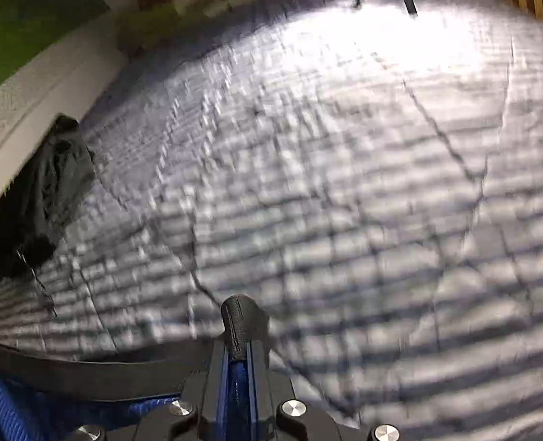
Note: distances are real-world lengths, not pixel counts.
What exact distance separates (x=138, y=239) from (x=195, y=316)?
0.416ft

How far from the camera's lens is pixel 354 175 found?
0.709ft

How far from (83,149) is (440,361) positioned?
0.586 meters

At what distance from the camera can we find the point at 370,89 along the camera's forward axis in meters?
0.272

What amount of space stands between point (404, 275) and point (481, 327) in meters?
0.055

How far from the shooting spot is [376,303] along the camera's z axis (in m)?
0.156

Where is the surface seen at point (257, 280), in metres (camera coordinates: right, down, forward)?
(-0.009, 0.040, 0.197)

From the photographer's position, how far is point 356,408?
0.125 metres

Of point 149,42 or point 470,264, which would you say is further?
point 149,42

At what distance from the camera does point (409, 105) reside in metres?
0.239

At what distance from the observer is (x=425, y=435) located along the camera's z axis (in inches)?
4.05

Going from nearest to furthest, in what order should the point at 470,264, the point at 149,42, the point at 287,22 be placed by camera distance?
1. the point at 470,264
2. the point at 287,22
3. the point at 149,42

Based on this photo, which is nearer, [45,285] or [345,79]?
[345,79]

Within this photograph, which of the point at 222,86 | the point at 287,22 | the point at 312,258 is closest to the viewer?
the point at 312,258

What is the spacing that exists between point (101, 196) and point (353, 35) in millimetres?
445

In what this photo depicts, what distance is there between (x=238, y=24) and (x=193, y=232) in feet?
2.390

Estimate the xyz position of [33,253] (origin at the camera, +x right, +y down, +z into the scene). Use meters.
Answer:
(-0.350, 0.035, 0.340)

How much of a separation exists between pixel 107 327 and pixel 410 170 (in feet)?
0.935

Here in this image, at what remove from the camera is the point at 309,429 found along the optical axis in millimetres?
62

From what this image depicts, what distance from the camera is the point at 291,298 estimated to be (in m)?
0.179

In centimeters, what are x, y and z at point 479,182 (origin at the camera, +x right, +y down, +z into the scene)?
(14.4, -3.3, 17.0)

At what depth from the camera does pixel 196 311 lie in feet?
0.662
